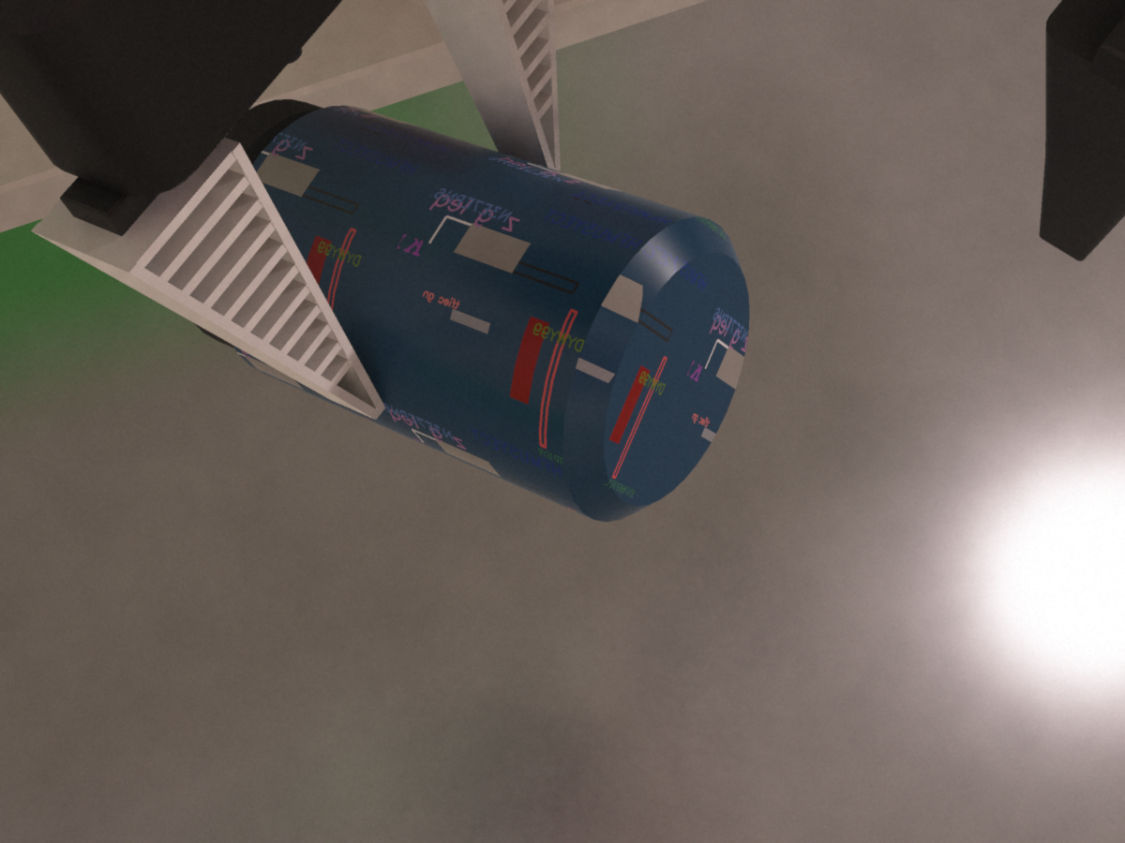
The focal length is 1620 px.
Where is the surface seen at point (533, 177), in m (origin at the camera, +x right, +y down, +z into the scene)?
(-0.006, -0.053, 0.354)

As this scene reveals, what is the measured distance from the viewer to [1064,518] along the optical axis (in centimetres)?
125.7

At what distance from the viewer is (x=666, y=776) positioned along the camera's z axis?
3.930 feet

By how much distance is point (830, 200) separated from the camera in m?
1.331

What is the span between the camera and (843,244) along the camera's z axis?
1.320m

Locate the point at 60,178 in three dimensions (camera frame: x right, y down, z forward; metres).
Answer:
(-0.173, -0.084, 0.559)

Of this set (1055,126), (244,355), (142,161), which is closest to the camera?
(1055,126)

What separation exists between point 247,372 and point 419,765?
0.337 meters

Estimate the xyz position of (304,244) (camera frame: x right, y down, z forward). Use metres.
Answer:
(-0.057, -0.039, 0.359)

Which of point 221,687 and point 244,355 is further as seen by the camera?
point 221,687

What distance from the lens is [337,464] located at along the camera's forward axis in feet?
4.144

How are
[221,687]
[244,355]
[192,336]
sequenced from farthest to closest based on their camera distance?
1. [192,336]
2. [221,687]
3. [244,355]

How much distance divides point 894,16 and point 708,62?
16.6 centimetres

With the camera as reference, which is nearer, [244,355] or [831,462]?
[244,355]

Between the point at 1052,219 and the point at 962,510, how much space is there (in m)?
1.029

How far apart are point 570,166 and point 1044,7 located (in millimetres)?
432

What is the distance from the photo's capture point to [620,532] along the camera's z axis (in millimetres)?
1250

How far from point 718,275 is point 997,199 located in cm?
104.8

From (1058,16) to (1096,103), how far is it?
1.3cm

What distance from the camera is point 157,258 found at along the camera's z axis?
28.6 cm

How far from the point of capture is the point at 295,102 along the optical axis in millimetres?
398

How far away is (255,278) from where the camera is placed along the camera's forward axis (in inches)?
12.04
